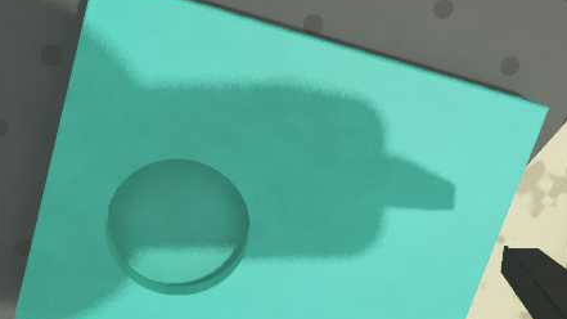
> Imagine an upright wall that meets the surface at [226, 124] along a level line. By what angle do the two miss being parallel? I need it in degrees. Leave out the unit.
90
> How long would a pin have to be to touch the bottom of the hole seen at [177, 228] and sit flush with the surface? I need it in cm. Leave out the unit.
0.5
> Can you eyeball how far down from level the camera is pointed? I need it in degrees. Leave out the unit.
75
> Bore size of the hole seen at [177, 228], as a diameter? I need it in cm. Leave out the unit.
3.3
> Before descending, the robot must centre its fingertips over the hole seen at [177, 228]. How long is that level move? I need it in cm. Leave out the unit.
1.5
